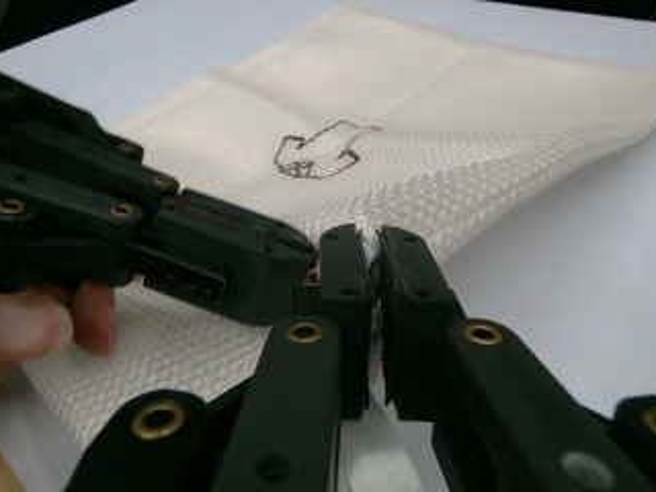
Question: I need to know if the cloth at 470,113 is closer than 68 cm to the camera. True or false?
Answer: True

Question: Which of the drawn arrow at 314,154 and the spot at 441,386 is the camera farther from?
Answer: The drawn arrow at 314,154

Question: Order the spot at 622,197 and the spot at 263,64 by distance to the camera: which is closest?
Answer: The spot at 622,197

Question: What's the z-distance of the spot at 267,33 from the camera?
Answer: 41.7 cm

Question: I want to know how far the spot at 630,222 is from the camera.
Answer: 21.4 cm

